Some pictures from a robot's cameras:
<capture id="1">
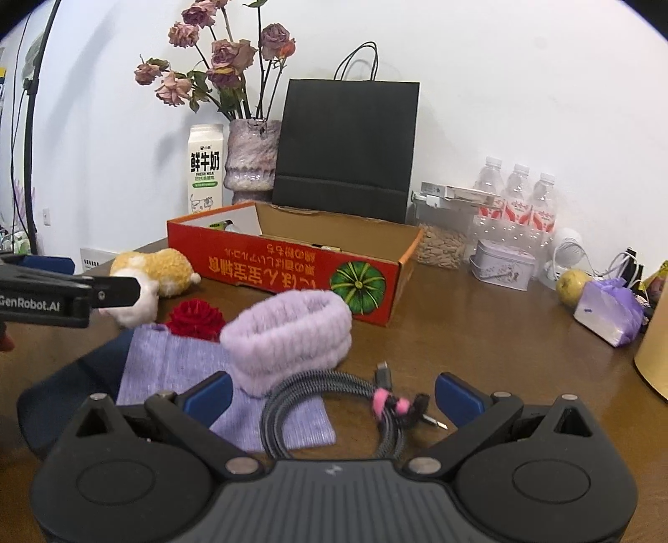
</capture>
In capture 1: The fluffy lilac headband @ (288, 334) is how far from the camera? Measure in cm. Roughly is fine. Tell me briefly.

Looks like 20 centimetres.

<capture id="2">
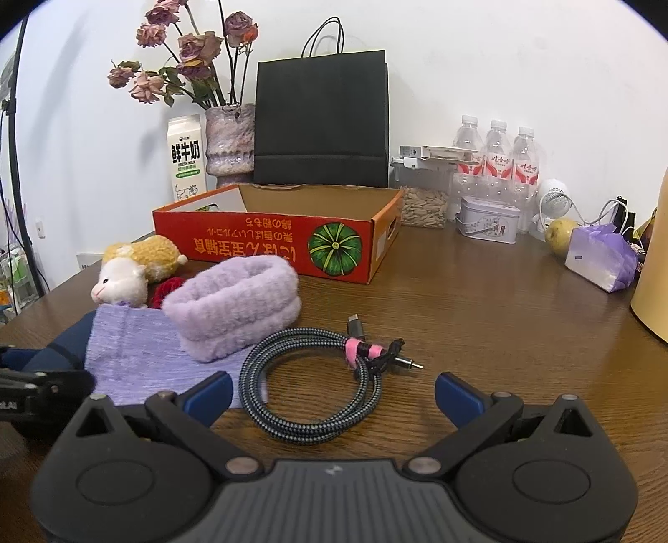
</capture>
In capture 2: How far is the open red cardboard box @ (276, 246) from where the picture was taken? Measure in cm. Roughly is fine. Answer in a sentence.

I'd estimate 34 centimetres.

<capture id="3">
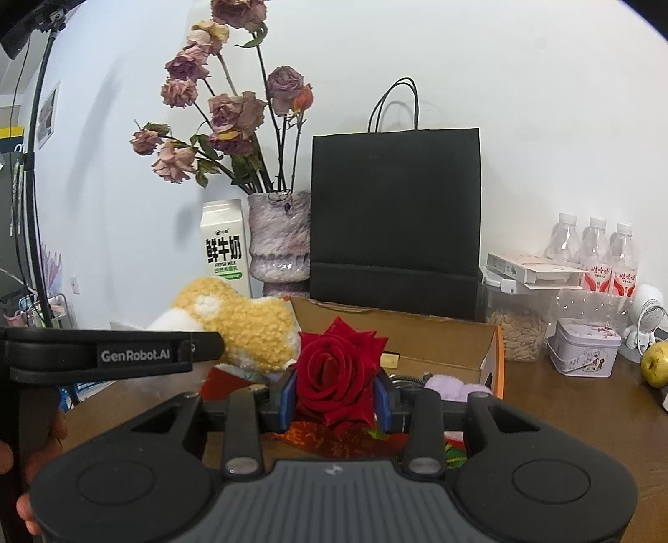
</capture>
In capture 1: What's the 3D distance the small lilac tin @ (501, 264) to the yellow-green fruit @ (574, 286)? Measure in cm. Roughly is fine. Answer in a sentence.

That's roughly 14 centimetres.

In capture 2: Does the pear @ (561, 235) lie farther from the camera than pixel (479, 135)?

No

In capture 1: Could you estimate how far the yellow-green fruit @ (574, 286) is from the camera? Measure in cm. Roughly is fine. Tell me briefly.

Somewhere near 41 centimetres.

